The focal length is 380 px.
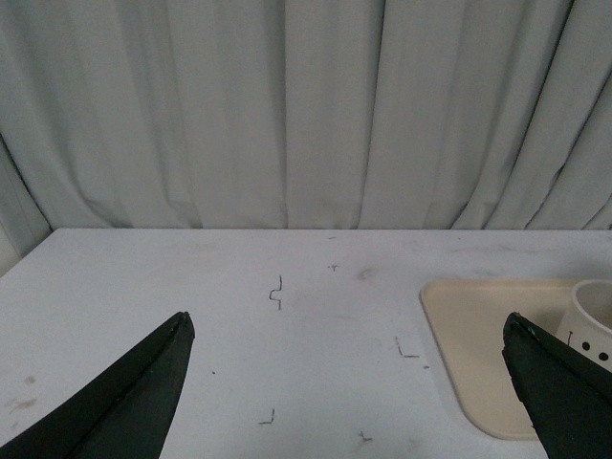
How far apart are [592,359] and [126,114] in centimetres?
60.0

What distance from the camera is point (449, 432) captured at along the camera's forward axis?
340 mm

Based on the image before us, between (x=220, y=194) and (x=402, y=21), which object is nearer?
(x=402, y=21)

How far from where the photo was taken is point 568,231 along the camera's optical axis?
25.39 inches

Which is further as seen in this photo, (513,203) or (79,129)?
(513,203)

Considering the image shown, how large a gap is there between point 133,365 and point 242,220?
55.6 centimetres

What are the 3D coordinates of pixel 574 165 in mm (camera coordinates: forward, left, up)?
(570, -405, 104)

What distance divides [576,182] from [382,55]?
0.370m

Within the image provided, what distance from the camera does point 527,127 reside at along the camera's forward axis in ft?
1.786

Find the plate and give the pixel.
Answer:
[477, 324]

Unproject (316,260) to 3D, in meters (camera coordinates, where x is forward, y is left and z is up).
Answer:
(0.573, -0.017, -0.038)

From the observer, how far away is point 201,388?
381 mm

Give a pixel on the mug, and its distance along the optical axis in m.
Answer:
(593, 320), 0.347 m

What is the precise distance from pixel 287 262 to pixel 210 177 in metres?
0.170

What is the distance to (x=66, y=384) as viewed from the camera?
1.258ft

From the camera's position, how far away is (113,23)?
0.443 meters

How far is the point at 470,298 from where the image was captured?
0.497 metres

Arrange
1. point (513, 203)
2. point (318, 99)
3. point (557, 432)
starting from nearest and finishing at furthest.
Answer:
point (557, 432)
point (318, 99)
point (513, 203)

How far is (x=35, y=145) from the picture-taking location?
1.761 ft
